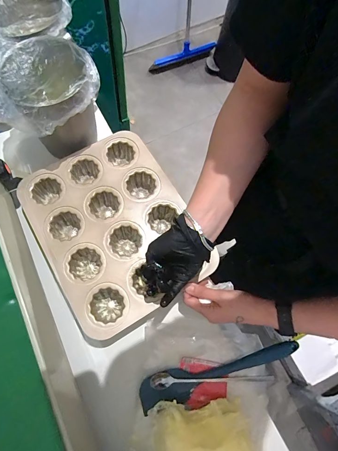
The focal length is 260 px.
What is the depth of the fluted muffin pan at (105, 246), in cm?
48.4
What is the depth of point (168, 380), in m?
0.41
